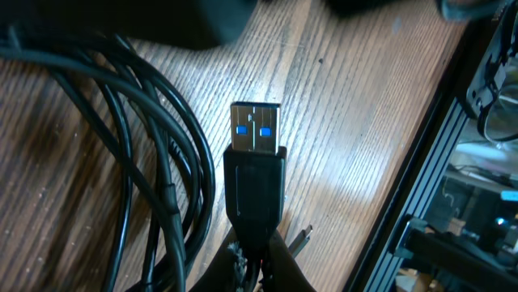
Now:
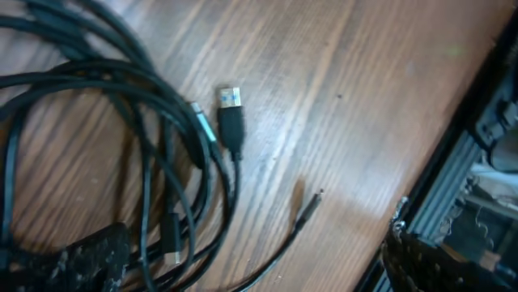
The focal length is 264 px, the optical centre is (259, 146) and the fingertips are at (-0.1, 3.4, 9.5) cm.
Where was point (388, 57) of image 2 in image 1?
[374, 13]
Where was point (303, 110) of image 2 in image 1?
[277, 79]
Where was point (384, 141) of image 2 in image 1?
[371, 114]
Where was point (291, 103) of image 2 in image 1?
[262, 69]
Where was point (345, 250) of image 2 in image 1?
[335, 241]
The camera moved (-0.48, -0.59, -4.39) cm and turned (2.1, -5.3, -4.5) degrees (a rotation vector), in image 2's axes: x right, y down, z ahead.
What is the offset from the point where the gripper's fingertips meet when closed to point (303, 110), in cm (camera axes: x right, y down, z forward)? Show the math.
Match in image 1: (277, 79)
Lens distortion: small
Corrected for the turn = (277, 79) rotated by (-2.1, 5.3, 4.5) degrees = (306, 91)
Shift in y = 91 − 110 = -19 px
Pixels from centre = 91 − 146 = -55 px
Depth = (focal length × move down − pixels from centre × move ahead) / shift = (264 × (-0.59) − (-55) × (-4.39)) / (-19) = (-155.76 − 241.45) / (-19) = -397.21 / (-19) = 20.9 cm
Right of the camera = (x − centre x) × depth / focal length = (303 − 259) × 20.9 / 264 = 3.5 cm
Down from the camera = (y − centre y) × depth / focal length = (110 − 146) × 20.9 / 264 = -2.9 cm
From the fingertips = (right, down, depth) − fingertips = (3.5, -2.9, 20.9) − (-0.1, 3.4, 9.5) = (3.6, -6.3, 11.4) cm
Between the fingers? no
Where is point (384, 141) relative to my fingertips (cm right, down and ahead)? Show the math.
Match in image 1: (371, 114)
Lens distortion: small
Corrected for the turn = (371, 114) rotated by (-2.1, 5.3, 4.5) degrees = (403, 133)
Shift in x = 403 − 384 = 19 px
Pixels from centre = 403 − 259 = 144 px
Depth = (focal length × move right − pixels from centre × move ahead) / shift = (264 × (-0.48) − 144 × (-4.39)) / 19 = (-126.72 − (-632.16)) / 19 = 505.44 / 19 = 26.6 cm
Right of the camera = (x − centre x) × depth / focal length = (384 − 259) × 26.6 / 264 = 12.6 cm
Down from the camera = (y − centre y) × depth / focal length = (141 − 146) × 26.6 / 264 = -0.5 cm
From the fingertips = (right, down, depth) − fingertips = (12.6, -0.5, 26.6) − (-0.1, 3.4, 9.5) = (12.7, -3.9, 17.1) cm
Between the fingers? no
